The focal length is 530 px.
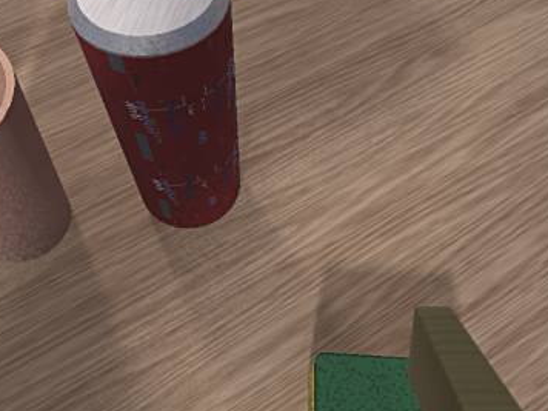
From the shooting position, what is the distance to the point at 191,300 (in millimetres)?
254

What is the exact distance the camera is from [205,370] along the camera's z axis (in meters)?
0.240

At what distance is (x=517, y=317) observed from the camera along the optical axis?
256mm

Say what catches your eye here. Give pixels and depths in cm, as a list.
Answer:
- can [165,73]: 16.2 cm

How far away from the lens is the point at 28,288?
0.832ft

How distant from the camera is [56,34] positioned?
33.0 cm

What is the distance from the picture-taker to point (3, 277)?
25.6 centimetres

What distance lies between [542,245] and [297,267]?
0.406 ft

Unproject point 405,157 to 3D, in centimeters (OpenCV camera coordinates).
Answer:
(7.3, -2.7, 29.4)

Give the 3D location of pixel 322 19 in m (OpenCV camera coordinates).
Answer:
(0.032, -0.123, 0.342)

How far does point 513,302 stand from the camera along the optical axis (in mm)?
259

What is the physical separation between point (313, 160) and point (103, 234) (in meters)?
0.119

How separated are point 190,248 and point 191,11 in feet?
0.449

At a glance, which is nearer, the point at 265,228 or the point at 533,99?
the point at 265,228

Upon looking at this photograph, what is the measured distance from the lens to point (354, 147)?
0.297 m

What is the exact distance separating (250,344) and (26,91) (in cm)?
20.2
